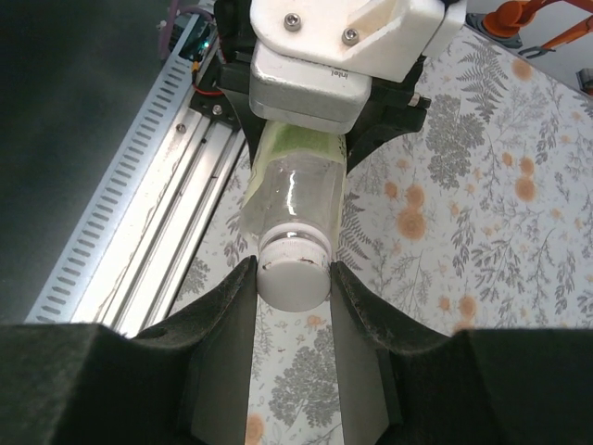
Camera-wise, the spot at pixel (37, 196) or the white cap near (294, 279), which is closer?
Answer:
the white cap near (294, 279)
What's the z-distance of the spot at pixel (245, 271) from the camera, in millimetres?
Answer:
127 mm
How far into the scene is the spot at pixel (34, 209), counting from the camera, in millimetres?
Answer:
398 mm
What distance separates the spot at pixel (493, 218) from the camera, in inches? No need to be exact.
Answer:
22 in
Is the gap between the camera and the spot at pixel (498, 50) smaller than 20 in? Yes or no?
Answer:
no
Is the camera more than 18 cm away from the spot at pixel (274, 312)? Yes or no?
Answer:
yes
